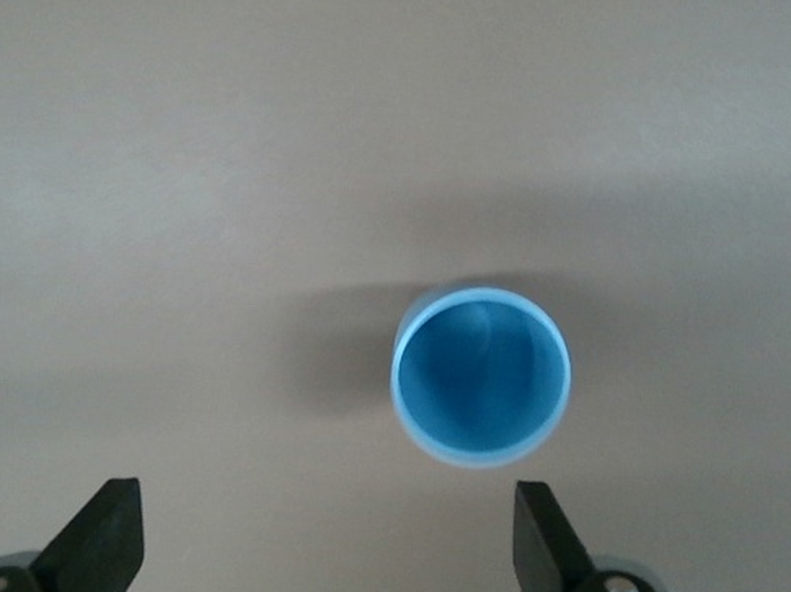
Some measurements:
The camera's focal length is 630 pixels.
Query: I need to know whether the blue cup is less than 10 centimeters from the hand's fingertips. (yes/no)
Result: No
